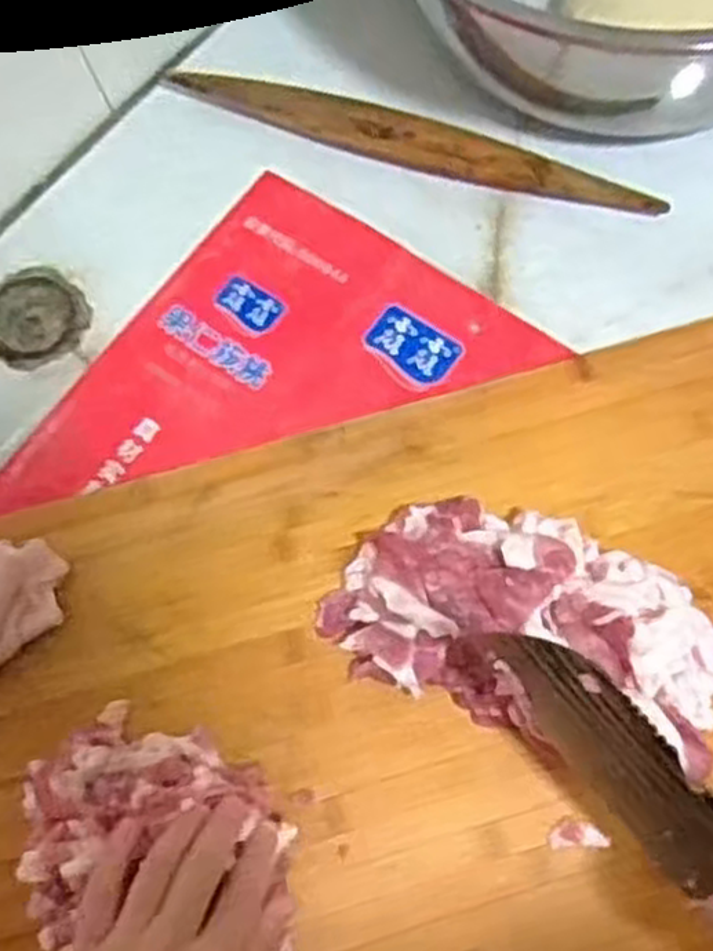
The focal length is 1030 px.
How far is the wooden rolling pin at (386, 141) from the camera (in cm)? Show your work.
Endpoints: (165, 74), (669, 211)
True span ≈ 34.0 cm
Apparent span = √((669 - 165)² + (211 - 74)²) = 522 px
Depth = focal length · true span / apparent span = 1030 · 34.0 / 522 = 67.1 cm
